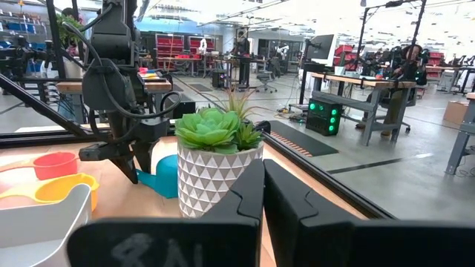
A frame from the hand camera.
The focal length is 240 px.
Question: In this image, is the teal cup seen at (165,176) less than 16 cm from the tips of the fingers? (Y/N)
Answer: N.

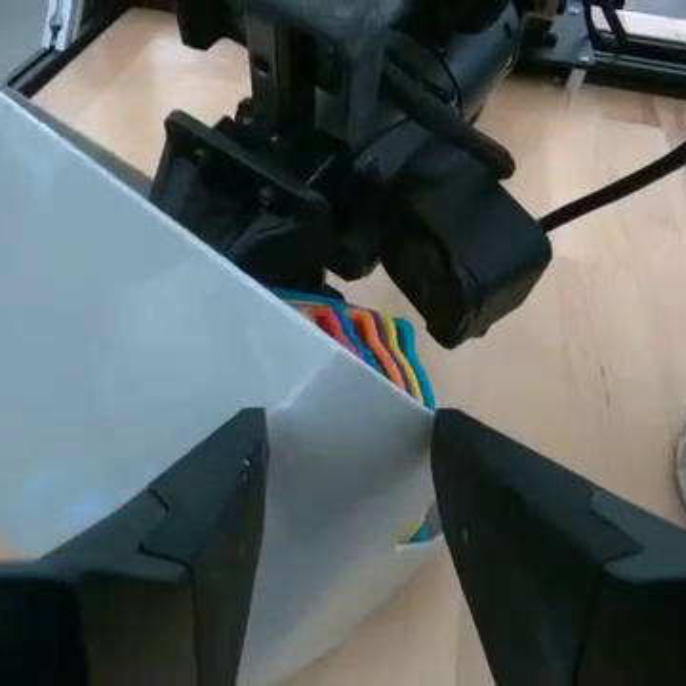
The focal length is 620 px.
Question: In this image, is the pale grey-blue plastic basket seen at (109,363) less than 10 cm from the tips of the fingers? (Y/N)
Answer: Y.

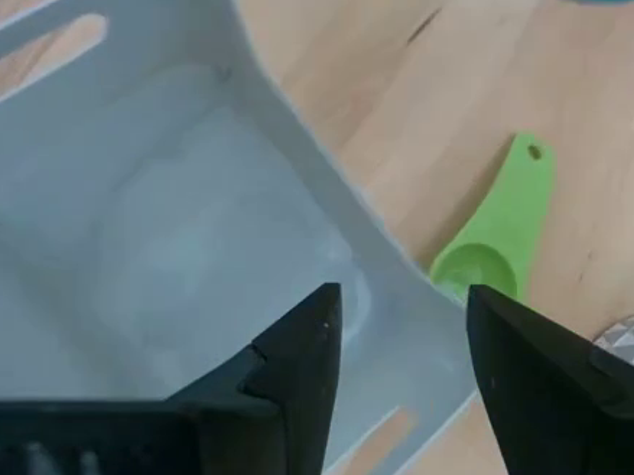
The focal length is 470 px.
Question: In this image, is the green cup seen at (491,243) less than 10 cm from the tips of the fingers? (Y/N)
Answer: N.

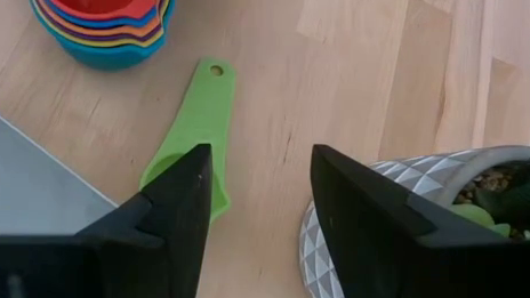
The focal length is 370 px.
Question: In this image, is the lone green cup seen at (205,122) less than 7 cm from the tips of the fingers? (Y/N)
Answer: N.

